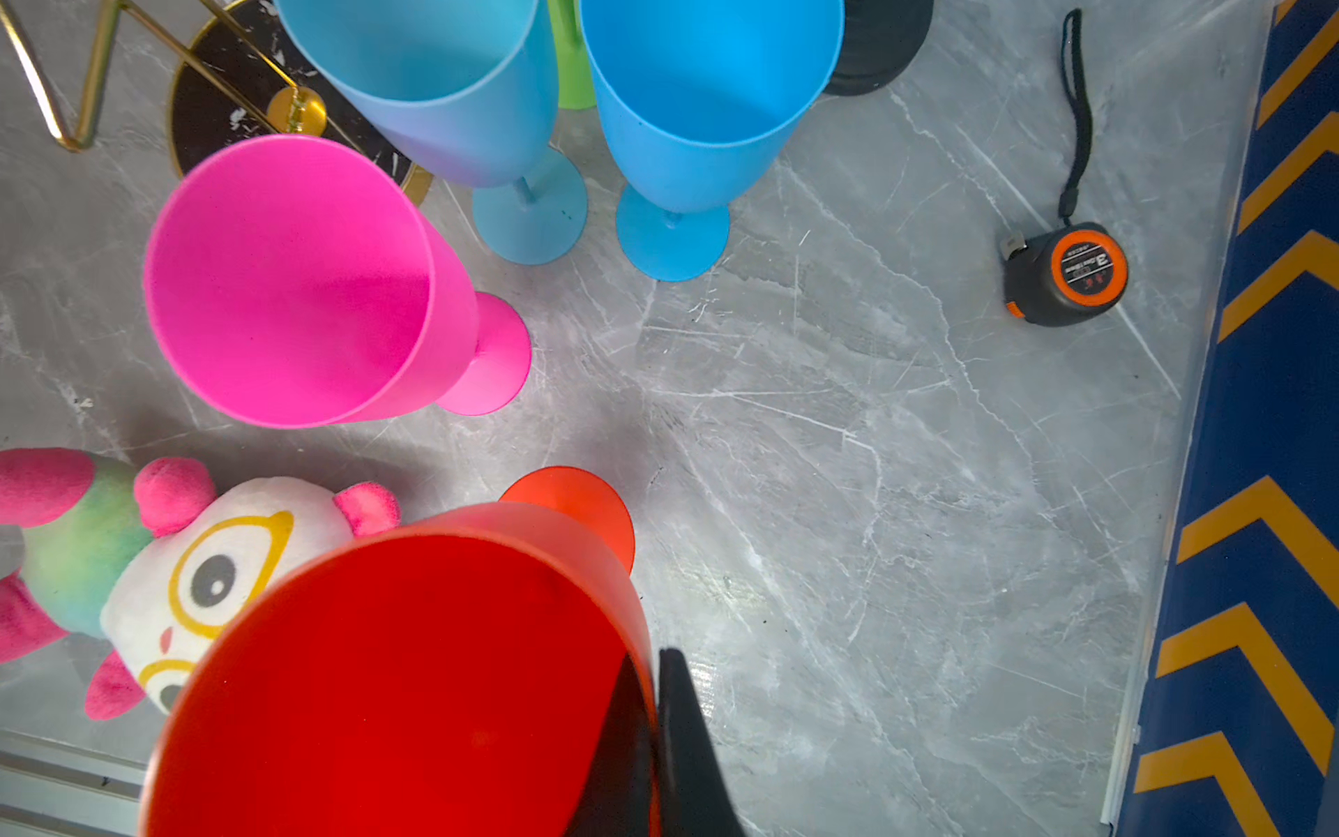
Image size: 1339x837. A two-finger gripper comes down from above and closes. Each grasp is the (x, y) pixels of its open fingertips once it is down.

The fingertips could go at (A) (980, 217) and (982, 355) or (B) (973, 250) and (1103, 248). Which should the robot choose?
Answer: B

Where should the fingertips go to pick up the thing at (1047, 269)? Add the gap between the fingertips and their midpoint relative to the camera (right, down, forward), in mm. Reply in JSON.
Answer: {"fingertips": [[1027, 225], [1064, 342]], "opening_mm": 77, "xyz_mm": [259, -75, 309]}

